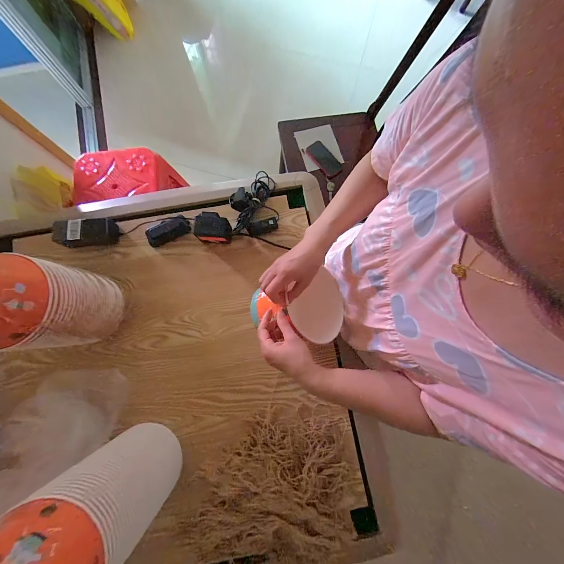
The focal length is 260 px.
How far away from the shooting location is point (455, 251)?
9.82 inches

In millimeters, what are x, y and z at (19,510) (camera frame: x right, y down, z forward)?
(-314, 273, 305)

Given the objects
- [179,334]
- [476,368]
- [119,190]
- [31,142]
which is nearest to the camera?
[476,368]

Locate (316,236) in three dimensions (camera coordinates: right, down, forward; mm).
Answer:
(58, -76, 424)

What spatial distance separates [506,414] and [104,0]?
250.0 centimetres

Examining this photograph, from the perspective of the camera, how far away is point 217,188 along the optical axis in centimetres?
68.7

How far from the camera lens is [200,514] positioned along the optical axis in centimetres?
52.7

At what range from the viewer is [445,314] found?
271 mm

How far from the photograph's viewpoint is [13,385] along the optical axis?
55.8 centimetres

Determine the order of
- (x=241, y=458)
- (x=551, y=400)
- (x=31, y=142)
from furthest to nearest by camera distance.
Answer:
(x=31, y=142) → (x=241, y=458) → (x=551, y=400)

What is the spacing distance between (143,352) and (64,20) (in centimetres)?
191.9

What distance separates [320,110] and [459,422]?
2.633 m

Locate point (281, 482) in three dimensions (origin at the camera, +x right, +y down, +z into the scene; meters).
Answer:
(0.000, 0.408, 0.520)

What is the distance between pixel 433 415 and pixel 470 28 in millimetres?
975

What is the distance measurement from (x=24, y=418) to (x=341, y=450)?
2.243 ft

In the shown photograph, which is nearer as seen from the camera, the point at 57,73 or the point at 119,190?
the point at 119,190

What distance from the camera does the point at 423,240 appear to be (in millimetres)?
280

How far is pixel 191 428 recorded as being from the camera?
58.0 centimetres

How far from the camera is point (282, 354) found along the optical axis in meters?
0.394

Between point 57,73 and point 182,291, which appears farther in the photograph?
point 57,73

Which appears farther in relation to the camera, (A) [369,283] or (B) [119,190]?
(B) [119,190]

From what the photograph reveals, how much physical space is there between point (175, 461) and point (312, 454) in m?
0.294

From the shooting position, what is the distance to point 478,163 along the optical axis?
0.720 feet
